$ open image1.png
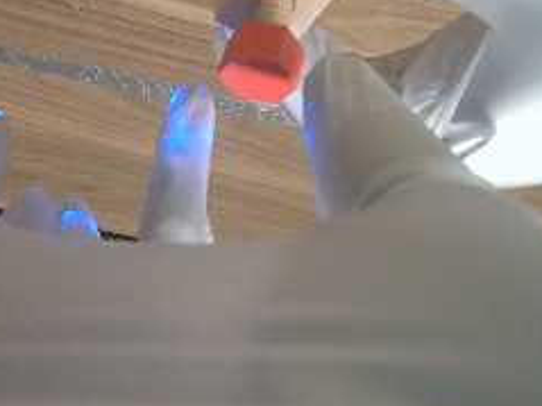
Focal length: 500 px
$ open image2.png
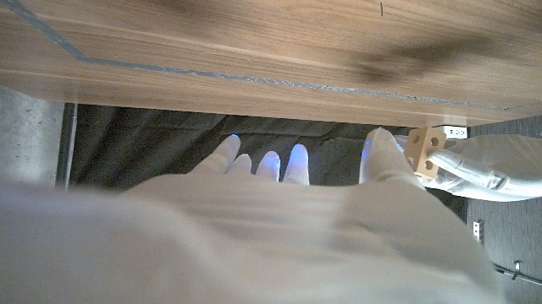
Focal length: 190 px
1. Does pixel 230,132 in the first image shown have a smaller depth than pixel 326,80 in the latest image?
Nope.
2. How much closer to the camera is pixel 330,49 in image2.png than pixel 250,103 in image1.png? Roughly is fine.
162 millimeters.
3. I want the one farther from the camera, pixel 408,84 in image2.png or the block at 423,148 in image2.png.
Pixel 408,84 in image2.png.
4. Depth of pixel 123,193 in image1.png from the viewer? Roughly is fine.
545 millimeters.
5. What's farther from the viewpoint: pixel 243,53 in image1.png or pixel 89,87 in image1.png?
Pixel 89,87 in image1.png.
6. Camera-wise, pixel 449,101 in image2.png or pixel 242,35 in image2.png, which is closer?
Pixel 242,35 in image2.png.
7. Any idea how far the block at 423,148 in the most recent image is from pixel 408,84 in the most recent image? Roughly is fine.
201 millimeters.
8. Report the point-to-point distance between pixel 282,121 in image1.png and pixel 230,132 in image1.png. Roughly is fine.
47 millimeters.
